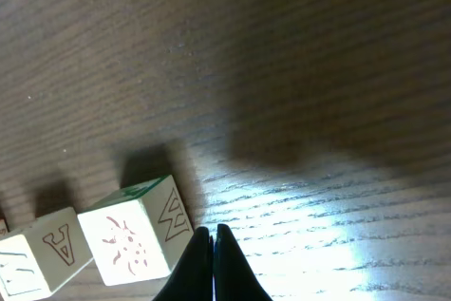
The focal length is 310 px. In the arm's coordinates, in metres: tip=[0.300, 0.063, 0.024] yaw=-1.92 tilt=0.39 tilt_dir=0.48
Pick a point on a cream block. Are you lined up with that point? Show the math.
Cream block: at (134, 231)
Where the gripper would land: (231, 209)
Gap right in the picture: about -0.028 m
Gap up in the picture: about 0.000 m
Picture right, in the arm's axes = (cos(yaw), sin(yaw)) = (cos(-1.92), sin(-1.92)) = (-0.342, -0.940)
Picture up, in the arm's axes = (-sin(yaw), cos(yaw)) = (0.940, -0.342)
Move = gap right * picture right + gap up * picture up = -0.028 * (-0.342, -0.940) + 0.000 * (0.940, -0.342) = (0.010, 0.026) m
New position = tip + move = (0.300, 0.063) + (0.010, 0.026) = (0.310, 0.089) m
Distance to move = sqrt(0.010^2 + 0.026^2) = 0.028 m
Lined up (within 0.02 m)? 0.028 >= 0.02, so no
